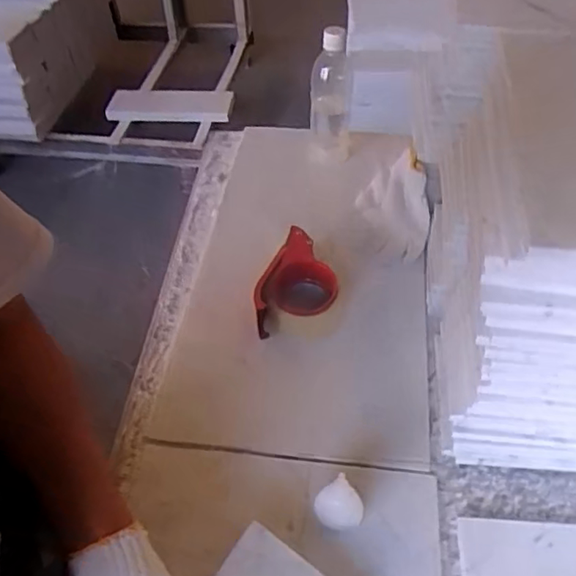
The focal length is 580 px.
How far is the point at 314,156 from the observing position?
0.963 metres

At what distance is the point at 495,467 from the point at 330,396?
0.185m

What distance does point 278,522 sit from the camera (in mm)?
559

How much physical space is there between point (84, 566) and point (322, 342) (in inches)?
14.63

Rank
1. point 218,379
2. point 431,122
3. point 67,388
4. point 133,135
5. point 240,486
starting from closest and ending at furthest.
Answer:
point 67,388 < point 240,486 < point 218,379 < point 431,122 < point 133,135

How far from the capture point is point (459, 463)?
1.966ft

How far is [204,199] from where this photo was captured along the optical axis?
0.915 meters

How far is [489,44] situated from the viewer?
2.107 feet

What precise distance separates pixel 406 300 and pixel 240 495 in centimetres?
32.3

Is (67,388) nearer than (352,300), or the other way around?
(67,388)

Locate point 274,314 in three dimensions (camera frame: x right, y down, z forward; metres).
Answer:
(-0.016, 0.032, 0.703)

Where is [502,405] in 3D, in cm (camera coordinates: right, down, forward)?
(19.1, 10.5, 51.6)

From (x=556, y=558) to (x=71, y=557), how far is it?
0.423 m

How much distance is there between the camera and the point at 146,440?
63.0cm

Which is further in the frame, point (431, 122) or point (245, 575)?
point (431, 122)

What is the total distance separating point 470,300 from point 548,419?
131 mm

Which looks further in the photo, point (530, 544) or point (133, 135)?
point (133, 135)

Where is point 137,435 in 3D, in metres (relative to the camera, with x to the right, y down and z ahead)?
(-0.166, 0.163, 0.640)

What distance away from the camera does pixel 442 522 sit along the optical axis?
562 mm

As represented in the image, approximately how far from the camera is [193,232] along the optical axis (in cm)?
87.1

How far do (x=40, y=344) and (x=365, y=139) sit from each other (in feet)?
2.449

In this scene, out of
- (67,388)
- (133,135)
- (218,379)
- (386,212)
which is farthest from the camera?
(133,135)

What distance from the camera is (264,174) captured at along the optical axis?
98.2cm
